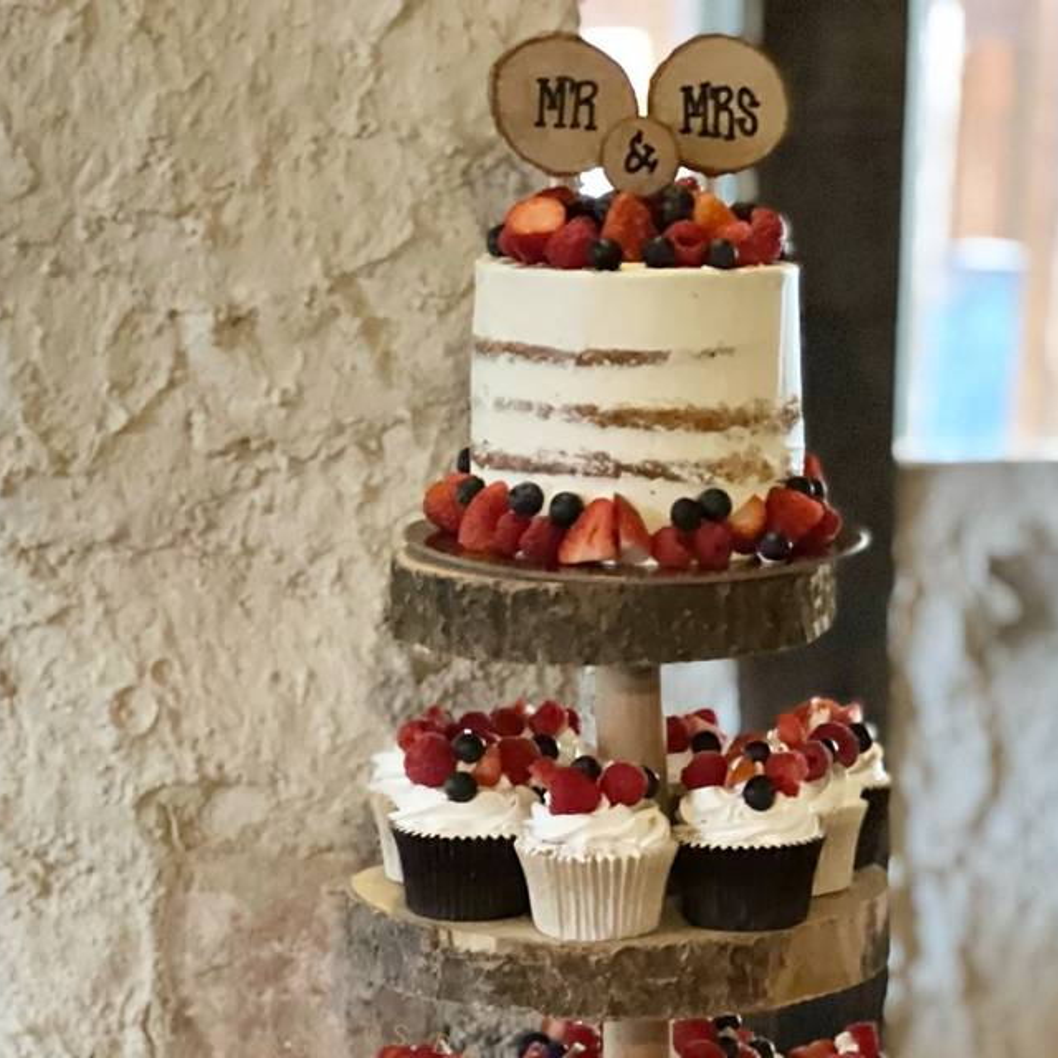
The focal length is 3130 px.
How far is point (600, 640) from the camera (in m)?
1.400
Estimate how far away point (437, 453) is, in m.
1.701
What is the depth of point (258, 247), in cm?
166.6
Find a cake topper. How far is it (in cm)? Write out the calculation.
Location: (610, 126)
Opposite edges: (491, 106), (786, 113)
Apparent size = √((786 − 491)² + (113 − 106)²) = 295 px
Actual size ≈ 13.9 cm
Distance = focal length × actual size ÷ apparent size = 3130 × 13.9 ÷ 295 = 147.5 cm
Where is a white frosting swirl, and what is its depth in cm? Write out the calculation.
Location: (465, 814)
Opposite edges: (389, 817), (529, 809)
Apparent size = √((529 − 389)² + (817 − 809)²) = 140 px
Actual size ≈ 6.6 cm
Distance = focal length × actual size ÷ apparent size = 3130 × 6.6 ÷ 140 = 147.6 cm
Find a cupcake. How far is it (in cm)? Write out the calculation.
Location: (746, 843)
Opposite edges: (743, 754), (746, 929)
Apparent size = √((746 − 743)² + (929 − 754)²) = 175 px
Actual size ≈ 8.2 cm
Distance = focal length × actual size ÷ apparent size = 3130 × 8.2 ÷ 175 = 146.7 cm
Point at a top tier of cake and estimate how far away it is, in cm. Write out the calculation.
Location: (637, 381)
Opposite edges: (471, 374), (799, 384)
Apparent size = √((799 − 471)² + (384 − 374)²) = 328 px
Actual size ≈ 14.9 cm
Distance = focal length × actual size ÷ apparent size = 3130 × 14.9 ÷ 328 = 142.2 cm
